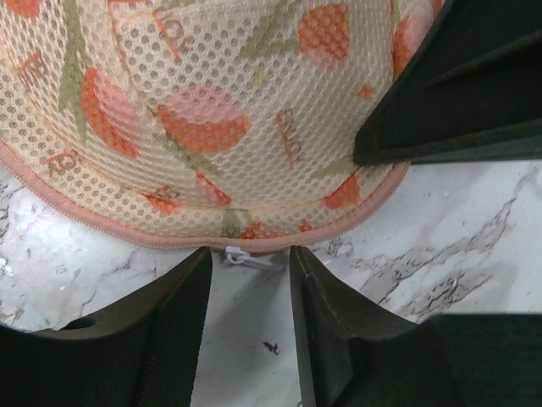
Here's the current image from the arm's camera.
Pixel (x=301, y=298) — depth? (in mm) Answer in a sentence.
The estimated depth of pixel (x=301, y=298) from the camera is 106 mm.

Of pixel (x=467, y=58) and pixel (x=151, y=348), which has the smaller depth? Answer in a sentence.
Measured from the camera, the closer of pixel (x=467, y=58) and pixel (x=151, y=348) is pixel (x=151, y=348).

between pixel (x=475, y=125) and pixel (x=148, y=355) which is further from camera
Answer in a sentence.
Of the pair pixel (x=475, y=125) and pixel (x=148, y=355), the one farther out is pixel (x=475, y=125).

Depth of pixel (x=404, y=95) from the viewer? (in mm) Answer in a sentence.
The z-distance from the camera to pixel (x=404, y=95) is 126 mm.

